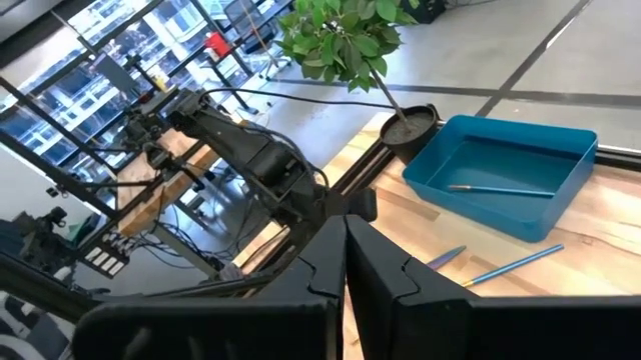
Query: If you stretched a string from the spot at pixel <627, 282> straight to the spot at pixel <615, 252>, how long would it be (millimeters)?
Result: 42mm
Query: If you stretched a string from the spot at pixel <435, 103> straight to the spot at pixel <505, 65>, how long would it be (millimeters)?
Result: 528mm
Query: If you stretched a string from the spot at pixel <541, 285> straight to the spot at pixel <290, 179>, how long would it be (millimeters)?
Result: 377mm
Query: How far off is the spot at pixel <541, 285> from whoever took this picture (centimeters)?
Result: 43.2cm
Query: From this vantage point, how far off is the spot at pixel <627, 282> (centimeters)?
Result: 38.5cm
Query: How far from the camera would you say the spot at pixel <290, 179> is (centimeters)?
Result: 50.0cm
